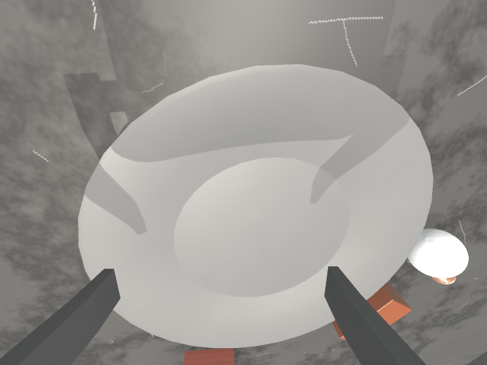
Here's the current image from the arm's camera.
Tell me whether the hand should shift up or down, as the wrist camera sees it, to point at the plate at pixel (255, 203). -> Head up to aim at the plate.
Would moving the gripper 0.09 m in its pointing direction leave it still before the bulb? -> No
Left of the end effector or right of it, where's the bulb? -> That's right.
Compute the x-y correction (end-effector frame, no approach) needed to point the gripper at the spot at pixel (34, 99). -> Move the gripper 0.086 m left and 0.082 m up.
